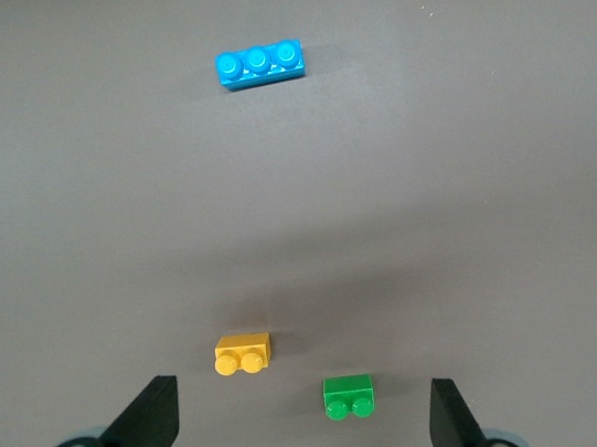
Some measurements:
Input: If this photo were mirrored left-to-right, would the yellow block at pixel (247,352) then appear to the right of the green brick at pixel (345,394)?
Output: Yes.
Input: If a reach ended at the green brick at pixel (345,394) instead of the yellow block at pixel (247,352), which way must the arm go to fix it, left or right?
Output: Left.
